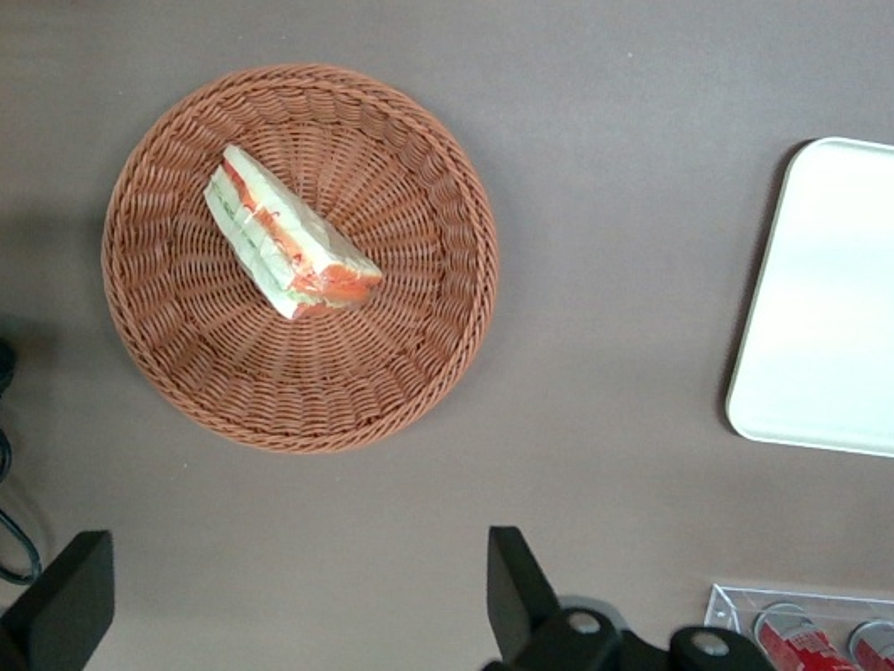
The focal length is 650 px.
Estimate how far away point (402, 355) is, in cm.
53.8
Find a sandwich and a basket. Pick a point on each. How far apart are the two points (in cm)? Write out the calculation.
Sandwich: pixel (288, 232), depth ≈ 42.2 cm
Basket: pixel (168, 352), depth ≈ 50.9 cm
Difference in the image plane ≈ 13.9 cm
Depth difference = 50.9 − 42.2 = 8.7 cm
Distance = √(difference in the image plane² + depth difference²) = √(13.9² + 8.7²) = 16.4 cm
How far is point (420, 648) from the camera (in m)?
0.611
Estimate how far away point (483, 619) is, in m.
0.607
